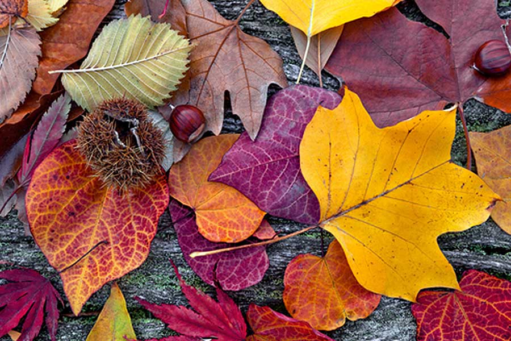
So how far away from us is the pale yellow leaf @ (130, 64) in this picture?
As far as I can tell, the pale yellow leaf @ (130, 64) is 0.509 metres from the camera.

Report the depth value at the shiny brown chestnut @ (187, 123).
The z-distance from the camera to the shiny brown chestnut @ (187, 123) is 0.504 metres.

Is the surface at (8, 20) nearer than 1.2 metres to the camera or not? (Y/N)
Y.

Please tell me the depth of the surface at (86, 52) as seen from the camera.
The surface at (86, 52) is at a depth of 0.519 metres.

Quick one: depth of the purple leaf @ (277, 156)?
The purple leaf @ (277, 156) has a depth from the camera of 0.510 metres.

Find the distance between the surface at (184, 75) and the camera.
The surface at (184, 75) has a depth from the camera of 0.511 metres.

